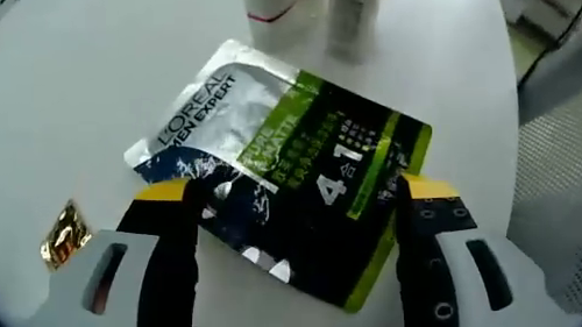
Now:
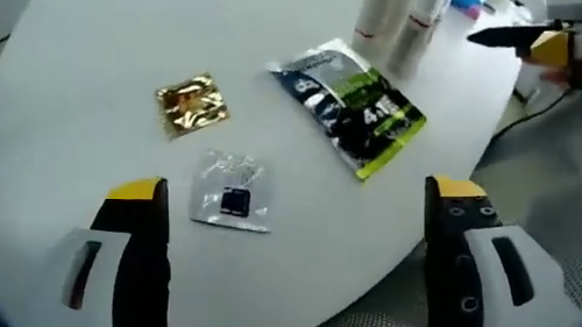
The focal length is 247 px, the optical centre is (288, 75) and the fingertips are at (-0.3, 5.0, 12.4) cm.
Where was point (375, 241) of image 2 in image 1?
out of view
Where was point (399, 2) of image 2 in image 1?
out of view
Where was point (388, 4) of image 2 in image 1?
out of view
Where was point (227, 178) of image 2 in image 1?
out of view
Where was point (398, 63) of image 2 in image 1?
[345, 42]
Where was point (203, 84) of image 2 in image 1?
[72, 222]
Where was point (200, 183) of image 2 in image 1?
out of view
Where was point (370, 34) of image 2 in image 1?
[276, 14]
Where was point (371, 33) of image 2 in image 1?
[277, 11]
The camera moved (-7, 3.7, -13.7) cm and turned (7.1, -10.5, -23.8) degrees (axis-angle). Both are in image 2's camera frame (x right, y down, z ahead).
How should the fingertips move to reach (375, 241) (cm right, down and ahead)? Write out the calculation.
Match in image 1: out of view, so can't triangulate
Estimated depth ≈ 15.5 cm
Right of the camera ≈ 6.9 cm
Down from the camera ≈ 13.2 cm
Offset = (right, down, depth) - fingertips = (6.9, 13.2, 15.5) - (-0.3, 5.0, 12.4) = (7.2, 8.2, 3.1) cm
Between the fingers? no
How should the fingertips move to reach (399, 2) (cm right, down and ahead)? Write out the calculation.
Match in image 1: out of view, so can't triangulate
Estimated depth ≈ 28.0 cm
Right of the camera ≈ 14.0 cm
Down from the camera ≈ -9.2 cm
Offset = (right, down, depth) - fingertips = (14.0, -9.2, 28.0) - (-0.3, 5.0, 12.4) = (14.3, -14.2, 15.6) cm
Between the fingers? no
